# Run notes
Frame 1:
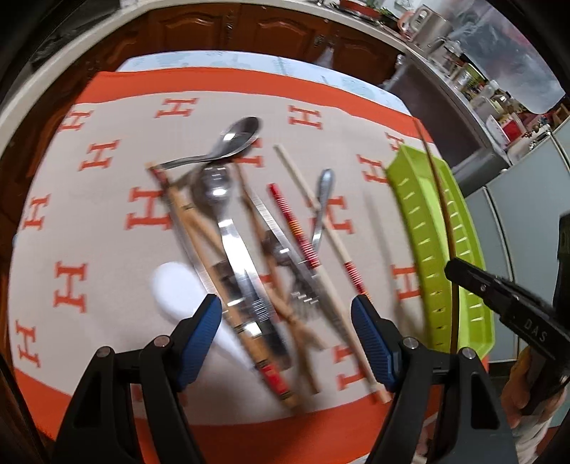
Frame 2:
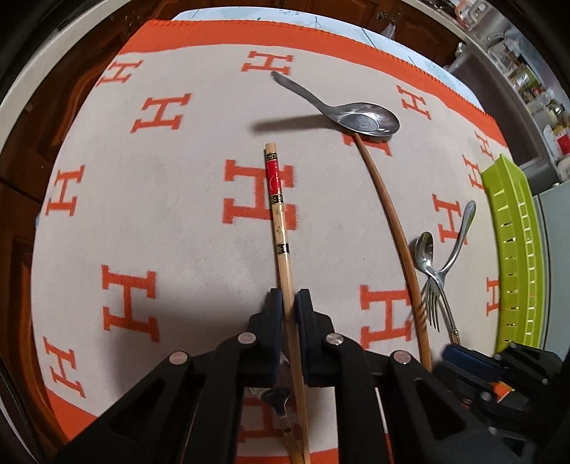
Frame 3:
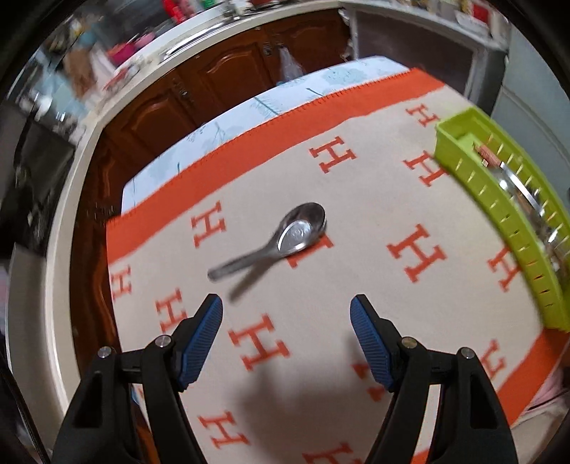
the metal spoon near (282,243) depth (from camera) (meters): 0.220
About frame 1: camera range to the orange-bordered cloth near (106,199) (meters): 0.163
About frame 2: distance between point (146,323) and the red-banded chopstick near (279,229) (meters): 0.104
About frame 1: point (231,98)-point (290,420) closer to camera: point (290,420)
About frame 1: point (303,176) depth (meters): 0.230
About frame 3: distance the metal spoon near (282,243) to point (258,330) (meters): 0.088
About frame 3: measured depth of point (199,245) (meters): 0.255
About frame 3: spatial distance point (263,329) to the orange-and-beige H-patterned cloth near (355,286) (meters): 0.096
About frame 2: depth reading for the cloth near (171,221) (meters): 0.125
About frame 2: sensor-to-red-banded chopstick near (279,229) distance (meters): 0.134
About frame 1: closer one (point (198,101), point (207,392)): point (207,392)
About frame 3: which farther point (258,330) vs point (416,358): point (258,330)
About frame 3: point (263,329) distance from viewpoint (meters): 0.198
